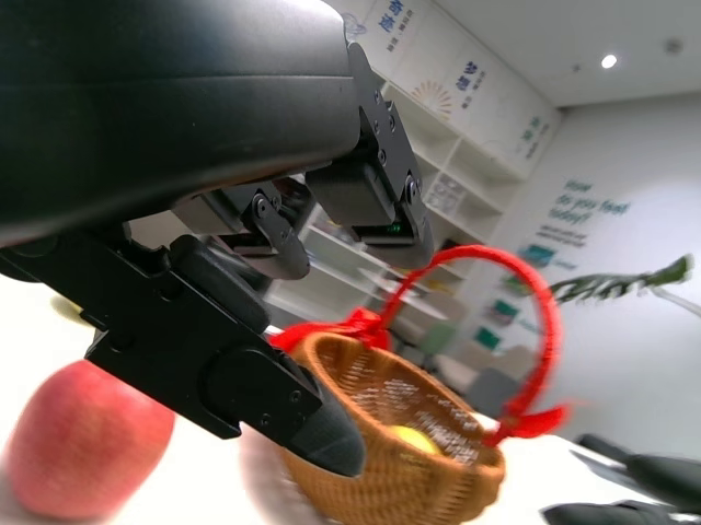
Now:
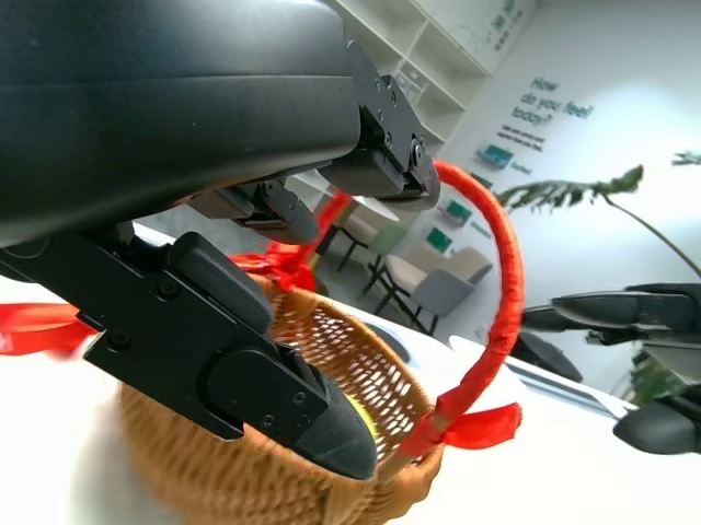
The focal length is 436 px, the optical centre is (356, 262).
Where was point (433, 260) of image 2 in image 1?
[483, 359]
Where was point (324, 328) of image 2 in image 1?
[395, 381]
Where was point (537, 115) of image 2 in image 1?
[574, 214]
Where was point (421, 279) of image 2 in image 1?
[472, 378]
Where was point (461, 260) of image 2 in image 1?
[512, 359]
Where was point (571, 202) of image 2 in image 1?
[618, 295]
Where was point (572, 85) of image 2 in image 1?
[605, 184]
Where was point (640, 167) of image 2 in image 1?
[685, 258]
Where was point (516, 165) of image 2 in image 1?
[558, 262]
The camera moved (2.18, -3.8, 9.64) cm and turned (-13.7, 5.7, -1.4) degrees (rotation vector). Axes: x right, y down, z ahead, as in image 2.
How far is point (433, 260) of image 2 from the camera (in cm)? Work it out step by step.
Match in image 1: (483, 359)
Lens distortion: small
Corrected for the turn = (483, 359) rotated by (13.7, -5.7, 1.4) degrees = (433, 255)
Disparity in y = 255 - 260 = -5 px, too small to triangulate
Depth ~ 353.9 cm
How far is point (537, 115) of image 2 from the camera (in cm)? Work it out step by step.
Match in image 1: (574, 214)
Lens distortion: small
Corrected for the turn = (574, 214) rotated by (13.7, -5.7, 1.4) degrees = (535, 113)
Disparity in x = 535 - 537 = -2 px, too small to triangulate
Depth ~ 325.5 cm
